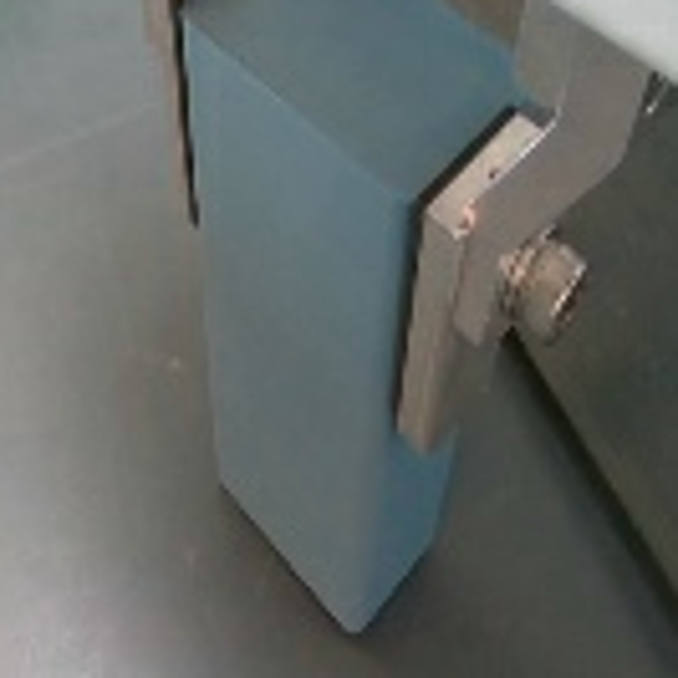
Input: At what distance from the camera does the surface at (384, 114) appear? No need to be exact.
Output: about 118 mm
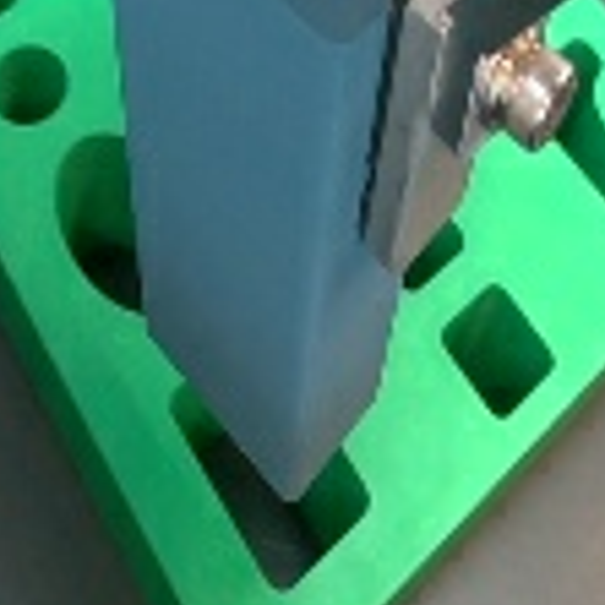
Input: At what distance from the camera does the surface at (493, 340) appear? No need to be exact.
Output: about 287 mm
